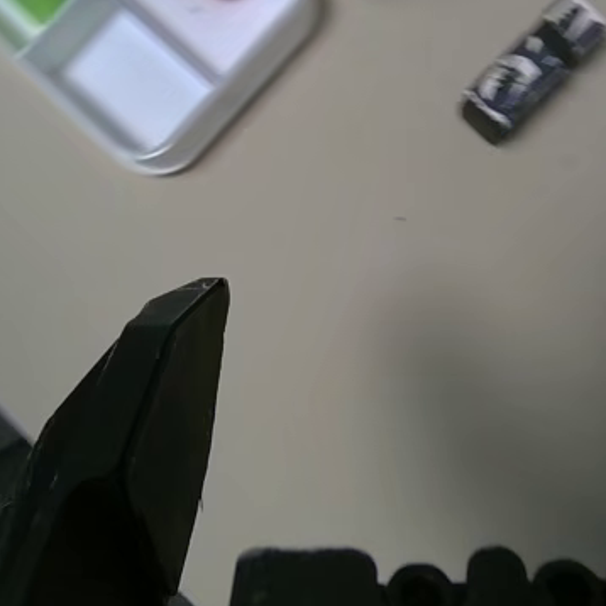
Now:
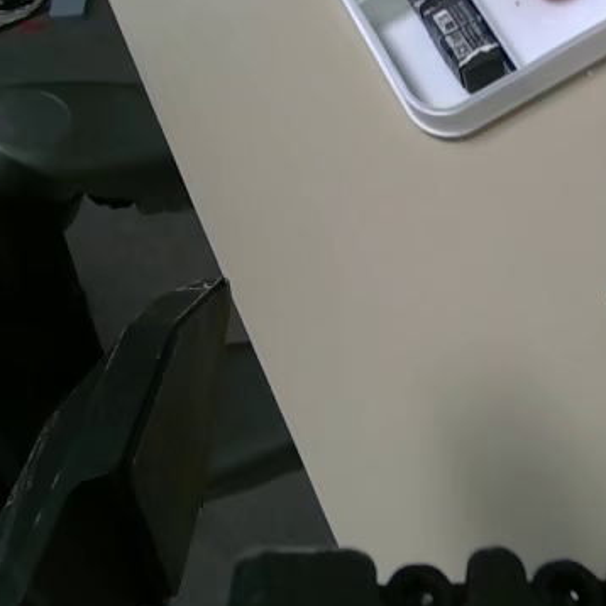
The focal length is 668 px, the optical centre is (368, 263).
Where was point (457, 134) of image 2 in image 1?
[178, 167]
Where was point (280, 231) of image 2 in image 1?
[27, 328]
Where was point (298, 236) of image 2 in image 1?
[50, 326]
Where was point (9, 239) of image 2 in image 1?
out of view
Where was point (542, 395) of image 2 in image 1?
[347, 400]
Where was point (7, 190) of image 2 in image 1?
out of view
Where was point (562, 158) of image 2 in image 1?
[291, 160]
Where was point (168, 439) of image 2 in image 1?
on the gripper
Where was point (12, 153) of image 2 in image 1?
out of view
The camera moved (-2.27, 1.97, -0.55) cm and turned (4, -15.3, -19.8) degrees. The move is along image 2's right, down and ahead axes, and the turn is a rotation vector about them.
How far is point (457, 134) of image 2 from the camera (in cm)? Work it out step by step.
Match in image 1: (178, 167)
Lens distortion: small
Without the rotation = (178, 167) rotated by (-4, 15.3, 19.8) degrees = (392, 190)
Parallax in x = 392 - 457 = -65 px
Pixels from centre = 392 - 368 = 24 px
Depth = (focal length × move right - pixels from centre × move ahead) / parallax = (668 × (-2.27) - 24 × (-0.55)) / (-65) = (-1516.36 - (-13.2)) / (-65) = -1503.16 / (-65) = 23.1 cm
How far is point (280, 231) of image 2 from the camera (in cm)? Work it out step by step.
Match in image 1: (27, 328)
Lens distortion: small
Without the rotation = (27, 328) rotated by (-4, 15.3, 19.8) degrees = (216, 286)
Parallax in x = 216 - 280 = -64 px
Pixels from centre = 216 - 368 = -152 px
Depth = (focal length × move right - pixels from centre × move ahead) / parallax = (668 × (-2.27) - (-152) × (-0.55)) / (-64) = (-1516.36 - 83.6) / (-64) = -1599.96 / (-64) = 25.0 cm
